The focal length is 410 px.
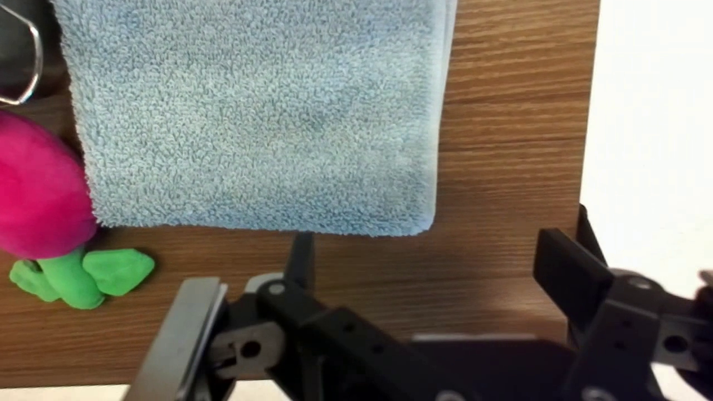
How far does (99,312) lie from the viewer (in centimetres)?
25.1

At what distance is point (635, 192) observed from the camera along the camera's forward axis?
221mm

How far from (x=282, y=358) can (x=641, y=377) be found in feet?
0.28

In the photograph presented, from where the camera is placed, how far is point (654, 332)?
0.290 ft

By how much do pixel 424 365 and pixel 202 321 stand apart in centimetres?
5.5

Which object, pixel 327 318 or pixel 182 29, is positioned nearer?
pixel 327 318

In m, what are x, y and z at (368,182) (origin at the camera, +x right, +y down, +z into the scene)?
(0.005, -0.009, 0.197)

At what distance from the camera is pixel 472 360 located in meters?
0.09

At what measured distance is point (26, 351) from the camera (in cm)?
26.3

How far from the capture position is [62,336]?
258 mm

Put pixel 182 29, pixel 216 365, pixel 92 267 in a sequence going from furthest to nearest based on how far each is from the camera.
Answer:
1. pixel 92 267
2. pixel 182 29
3. pixel 216 365

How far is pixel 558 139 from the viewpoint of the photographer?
0.21 meters

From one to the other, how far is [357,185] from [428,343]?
4.32 inches

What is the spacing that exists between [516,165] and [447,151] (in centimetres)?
3.7

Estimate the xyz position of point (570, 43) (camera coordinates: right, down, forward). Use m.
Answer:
(0.101, -0.075, 0.194)

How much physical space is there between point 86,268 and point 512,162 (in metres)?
0.23

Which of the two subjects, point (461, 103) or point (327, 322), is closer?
point (327, 322)

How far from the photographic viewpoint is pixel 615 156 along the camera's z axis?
0.22m

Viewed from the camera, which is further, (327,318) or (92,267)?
(92,267)

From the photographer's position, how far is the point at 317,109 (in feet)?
0.62

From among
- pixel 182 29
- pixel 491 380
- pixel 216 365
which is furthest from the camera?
pixel 182 29

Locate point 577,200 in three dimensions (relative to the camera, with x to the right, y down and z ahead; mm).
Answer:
(116, -1, 216)
